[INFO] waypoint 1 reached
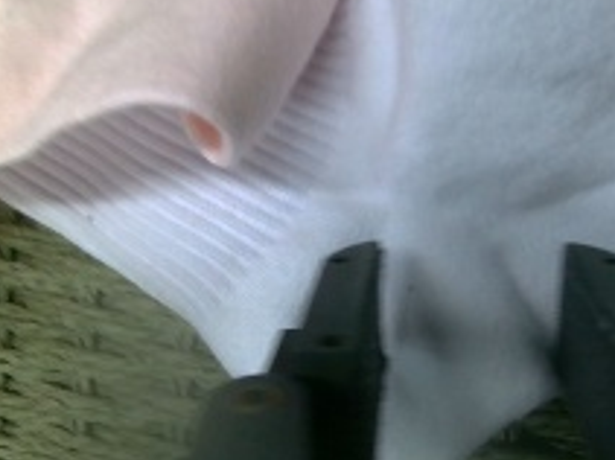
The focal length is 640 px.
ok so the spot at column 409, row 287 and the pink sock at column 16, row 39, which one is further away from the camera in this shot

the pink sock at column 16, row 39

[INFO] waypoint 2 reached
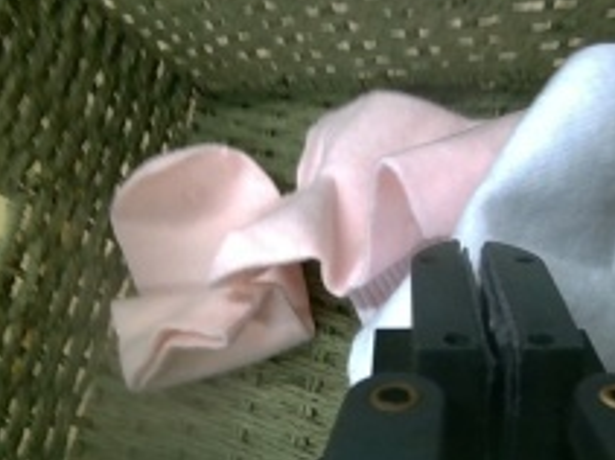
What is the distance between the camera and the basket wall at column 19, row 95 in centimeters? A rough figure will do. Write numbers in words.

twenty-six centimetres

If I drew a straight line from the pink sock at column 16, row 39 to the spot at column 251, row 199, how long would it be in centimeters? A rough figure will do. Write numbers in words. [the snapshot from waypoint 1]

five centimetres

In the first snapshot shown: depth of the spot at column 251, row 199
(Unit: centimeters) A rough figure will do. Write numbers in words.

eleven centimetres

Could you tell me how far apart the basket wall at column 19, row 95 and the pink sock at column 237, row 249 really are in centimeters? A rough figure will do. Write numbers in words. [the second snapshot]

eleven centimetres

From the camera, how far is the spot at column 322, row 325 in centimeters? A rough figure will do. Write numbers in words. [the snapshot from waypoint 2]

twenty-four centimetres

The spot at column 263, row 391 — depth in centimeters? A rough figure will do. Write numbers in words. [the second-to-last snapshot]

seven centimetres

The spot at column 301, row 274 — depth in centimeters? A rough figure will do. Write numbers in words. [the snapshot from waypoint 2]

twenty-four centimetres

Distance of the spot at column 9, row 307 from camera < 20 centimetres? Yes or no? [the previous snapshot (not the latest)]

yes

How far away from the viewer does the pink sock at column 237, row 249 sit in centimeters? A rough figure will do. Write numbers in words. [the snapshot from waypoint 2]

twenty-two centimetres

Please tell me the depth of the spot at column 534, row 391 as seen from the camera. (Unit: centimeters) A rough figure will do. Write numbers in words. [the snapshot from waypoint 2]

seven centimetres

